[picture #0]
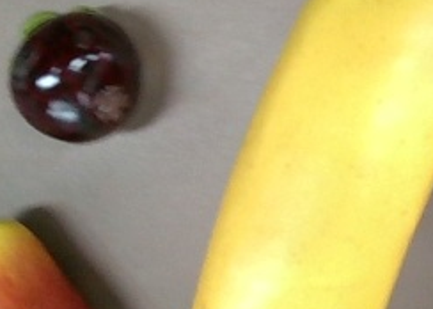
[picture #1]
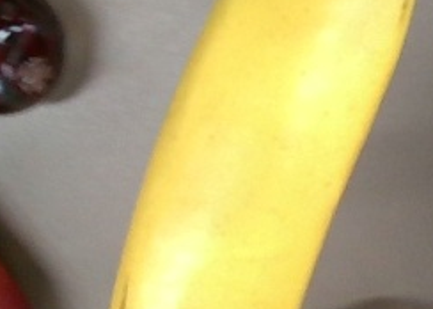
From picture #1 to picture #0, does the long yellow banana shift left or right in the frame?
Right.
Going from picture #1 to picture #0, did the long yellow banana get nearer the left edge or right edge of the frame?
Right edge.
